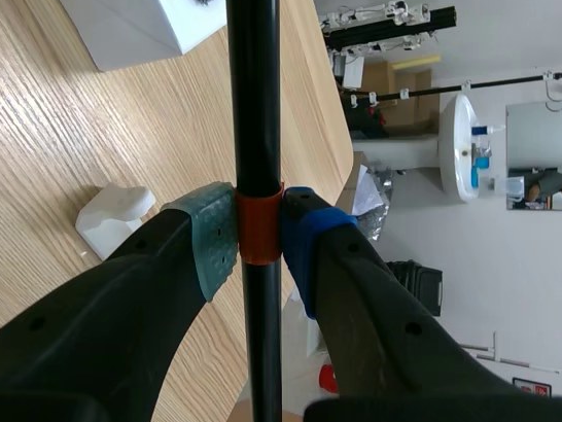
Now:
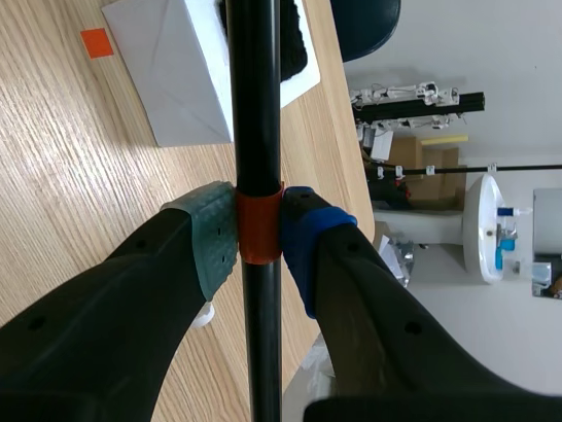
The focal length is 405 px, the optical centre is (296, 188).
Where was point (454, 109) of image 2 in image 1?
[425, 27]
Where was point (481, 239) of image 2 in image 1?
[457, 160]
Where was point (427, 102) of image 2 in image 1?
[397, 22]
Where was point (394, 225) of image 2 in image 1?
[371, 154]
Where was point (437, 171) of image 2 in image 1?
[411, 94]
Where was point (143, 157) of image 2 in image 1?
[82, 85]
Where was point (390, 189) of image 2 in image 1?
[365, 118]
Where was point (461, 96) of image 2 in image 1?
[432, 12]
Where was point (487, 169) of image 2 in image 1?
[461, 87]
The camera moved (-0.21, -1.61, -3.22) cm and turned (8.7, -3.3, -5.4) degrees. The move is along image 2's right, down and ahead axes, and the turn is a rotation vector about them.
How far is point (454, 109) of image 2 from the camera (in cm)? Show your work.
Same point in image 1: (425, 27)
Lens distortion: small
With the camera's turn undone = (425, 27) rotated by (-8.7, 3.3, 5.4) degrees = (456, 105)
Disparity in y = 105 - 109 = -4 px, too small to triangulate
Depth by eye ≈ 176.8 cm
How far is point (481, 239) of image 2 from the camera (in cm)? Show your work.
Same point in image 1: (457, 160)
Lens distortion: small
With the camera's turn undone = (457, 160) rotated by (-8.7, 3.3, 5.4) degrees = (484, 238)
Disparity in x = 484 - 481 = 3 px, too small to triangulate
Depth by eye ≈ 200.6 cm
